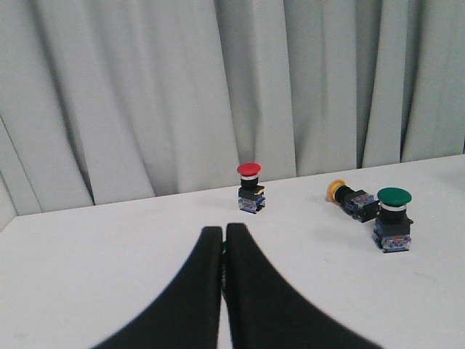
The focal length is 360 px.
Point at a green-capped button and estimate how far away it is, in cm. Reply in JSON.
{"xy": [393, 196], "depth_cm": 43.2}
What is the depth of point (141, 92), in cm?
61.7
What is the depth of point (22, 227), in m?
0.63
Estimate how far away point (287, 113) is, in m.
0.63
